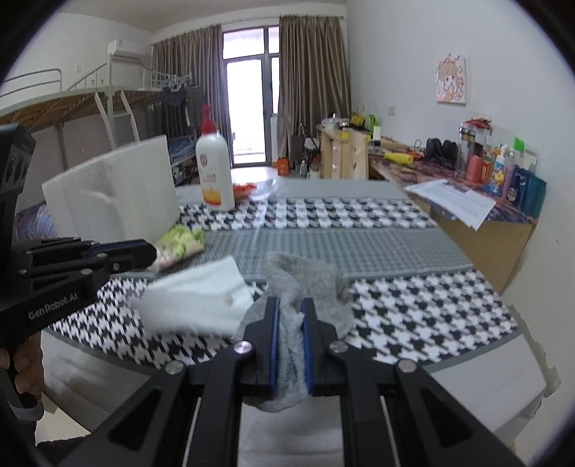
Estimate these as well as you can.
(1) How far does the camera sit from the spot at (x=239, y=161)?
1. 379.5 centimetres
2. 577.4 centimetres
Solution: 1. 379.5 centimetres
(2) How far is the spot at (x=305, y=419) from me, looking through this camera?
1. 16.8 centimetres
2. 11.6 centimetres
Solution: 2. 11.6 centimetres
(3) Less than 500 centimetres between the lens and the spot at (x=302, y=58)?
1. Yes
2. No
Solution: 1. Yes
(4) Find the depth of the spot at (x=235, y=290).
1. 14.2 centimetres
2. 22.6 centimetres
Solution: 2. 22.6 centimetres
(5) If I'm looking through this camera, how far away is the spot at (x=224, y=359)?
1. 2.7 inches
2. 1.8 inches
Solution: 1. 2.7 inches
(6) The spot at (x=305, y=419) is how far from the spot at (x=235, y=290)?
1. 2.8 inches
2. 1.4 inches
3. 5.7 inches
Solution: 3. 5.7 inches
